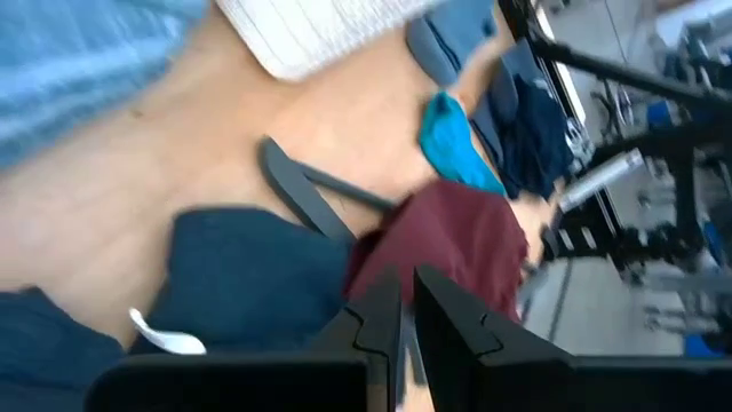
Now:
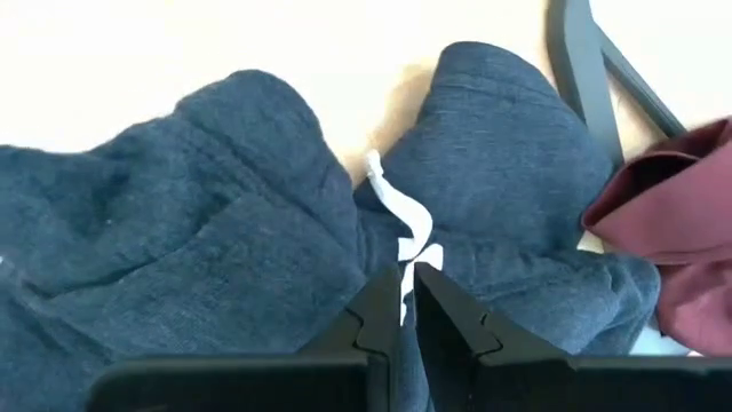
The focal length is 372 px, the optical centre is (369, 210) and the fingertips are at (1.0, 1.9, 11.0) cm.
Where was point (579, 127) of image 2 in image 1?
[305, 235]
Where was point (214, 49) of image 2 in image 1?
out of view
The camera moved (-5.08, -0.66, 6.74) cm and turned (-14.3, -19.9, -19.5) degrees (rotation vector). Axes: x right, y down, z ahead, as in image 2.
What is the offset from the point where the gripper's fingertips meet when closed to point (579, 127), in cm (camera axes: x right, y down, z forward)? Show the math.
Match in image 1: (305, 235)
Lens distortion: small
Corrected for the turn = (305, 235) rotated by (14.3, 19.9, 19.5) degrees = (445, 141)
Shift in x = 445 − 579 = -134 px
Pixels from centre = 445 − 369 = 76 px
Depth = (focal length × move right − pixels from centre × move ahead) / shift = (372 × (-5.08) − 76 × 6.74) / (-134) = (-1889.76 − 512.24) / (-134) = -2402 / (-134) = 17.9 cm
Right of the camera = (x − centre x) × depth / focal length = (579 − 369) × 17.9 / 372 = 10.1 cm
Down from the camera = (y − centre y) × depth / focal length = (127 − 210) × 17.9 / 372 = -4.0 cm
Offset = (right, down, depth) − fingertips = (10.1, -4.0, 17.9) − (1.0, 1.9, 11.0) = (9.1, -5.9, 6.9) cm
Between the fingers? no
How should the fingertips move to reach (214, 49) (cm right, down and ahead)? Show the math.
Match in image 1: out of view, so can't triangulate
Depth by eye ≈ 13.2 cm
Right of the camera = (x − centre x) × depth / focal length = (214 − 369) × 13.2 / 372 = -5.5 cm
Down from the camera = (y − centre y) × depth / focal length = (49 − 210) × 13.2 / 372 = -5.7 cm
Offset = (right, down, depth) − fingertips = (-5.5, -5.7, 13.2) − (1.0, 1.9, 11.0) = (-6.5, -7.6, 2.2) cm
Between the fingers? no
